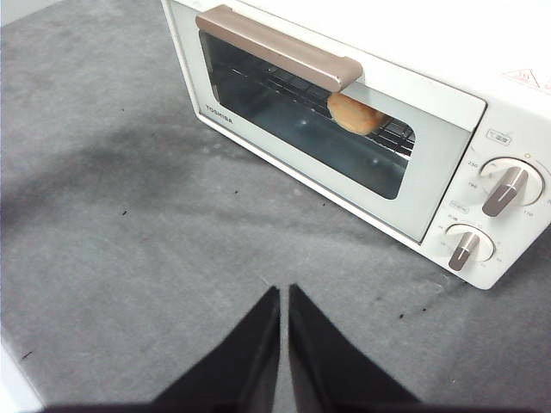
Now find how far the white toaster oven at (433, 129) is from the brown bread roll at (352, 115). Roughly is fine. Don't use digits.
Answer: Nine centimetres
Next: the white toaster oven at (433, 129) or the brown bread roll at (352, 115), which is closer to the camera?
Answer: The white toaster oven
